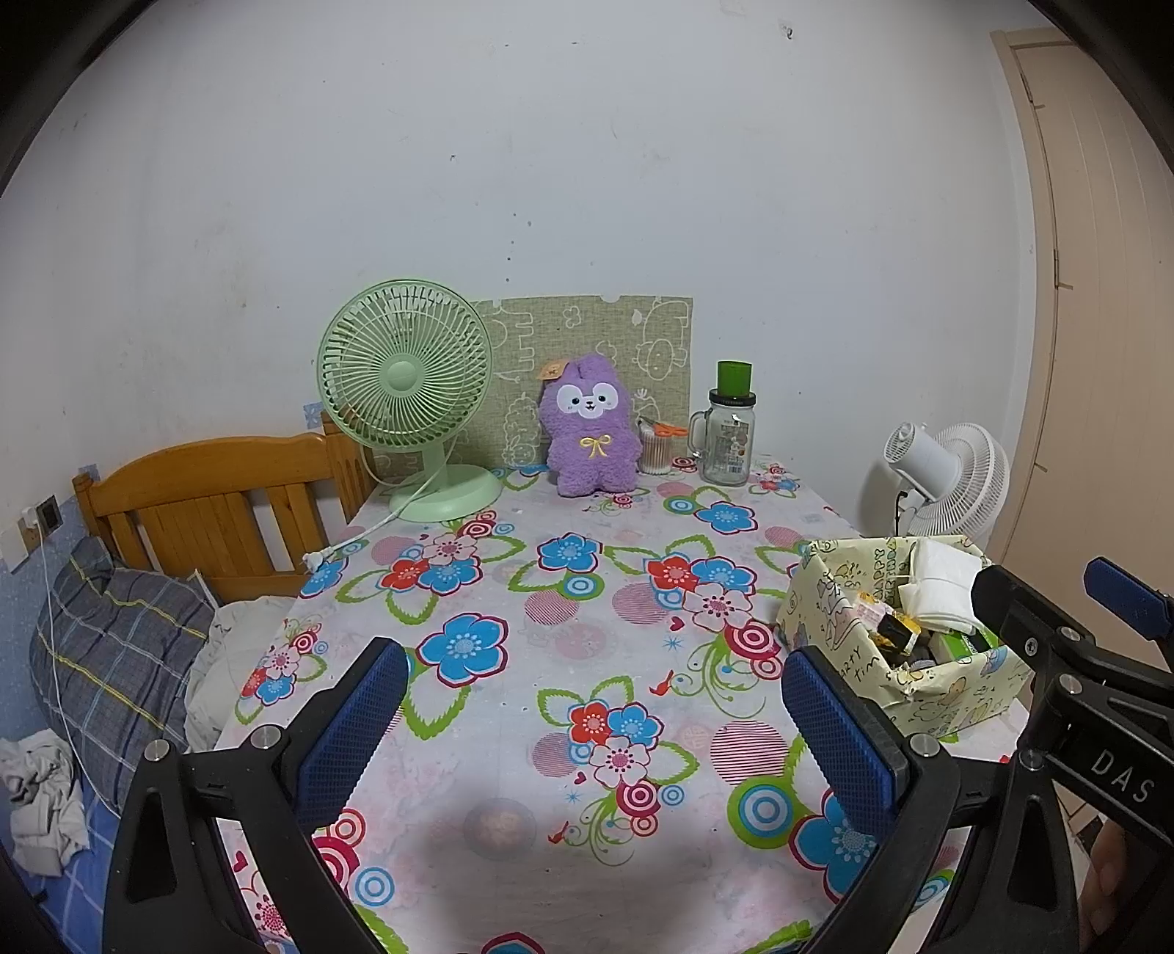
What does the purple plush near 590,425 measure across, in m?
~0.133 m
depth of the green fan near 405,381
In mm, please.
~471 mm
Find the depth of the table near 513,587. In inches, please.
~18.4 in
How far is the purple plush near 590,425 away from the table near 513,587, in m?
~0.282 m
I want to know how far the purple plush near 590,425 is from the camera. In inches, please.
~25.4 in
